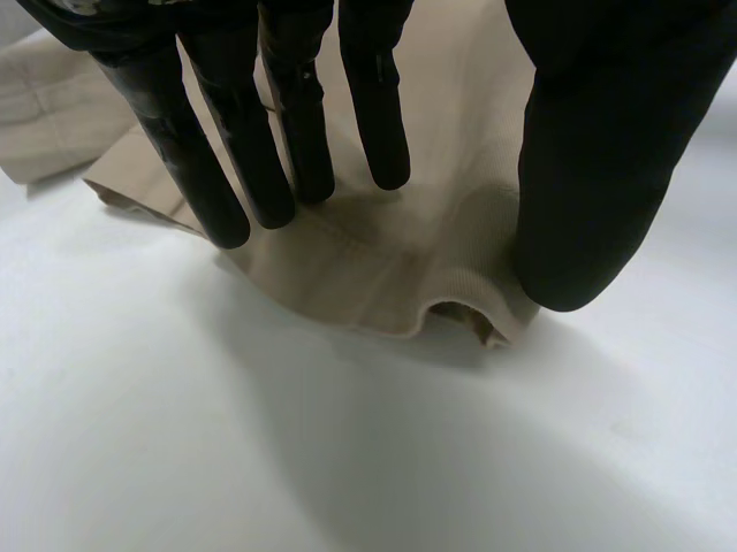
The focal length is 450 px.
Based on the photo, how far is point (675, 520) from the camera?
5.15 inches

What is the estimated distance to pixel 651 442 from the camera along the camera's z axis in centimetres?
14.1

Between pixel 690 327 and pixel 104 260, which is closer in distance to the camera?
pixel 690 327

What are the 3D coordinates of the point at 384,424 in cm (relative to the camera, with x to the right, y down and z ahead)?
(0.5, 5.0, 15.5)

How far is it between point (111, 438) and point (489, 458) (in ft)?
0.442

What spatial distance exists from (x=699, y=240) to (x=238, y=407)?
19.1cm

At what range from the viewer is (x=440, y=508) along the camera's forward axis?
0.457ft

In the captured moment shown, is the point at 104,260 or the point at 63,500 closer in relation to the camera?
the point at 63,500

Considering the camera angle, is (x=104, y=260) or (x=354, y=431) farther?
(x=104, y=260)

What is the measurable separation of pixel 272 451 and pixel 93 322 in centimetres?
10.7

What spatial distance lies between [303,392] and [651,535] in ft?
0.381

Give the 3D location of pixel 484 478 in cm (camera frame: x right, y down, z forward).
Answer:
(3.6, 6.3, 14.3)

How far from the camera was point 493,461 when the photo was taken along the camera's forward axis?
0.145 metres

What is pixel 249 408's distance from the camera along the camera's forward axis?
0.165m

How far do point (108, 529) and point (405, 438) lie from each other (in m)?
0.102

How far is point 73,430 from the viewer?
0.550 feet

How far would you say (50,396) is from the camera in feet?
0.587

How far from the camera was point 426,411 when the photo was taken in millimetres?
156

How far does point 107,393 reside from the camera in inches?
6.93

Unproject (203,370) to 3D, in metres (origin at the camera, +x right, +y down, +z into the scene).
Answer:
(-0.065, 0.036, 0.177)

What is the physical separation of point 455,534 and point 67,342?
0.175m
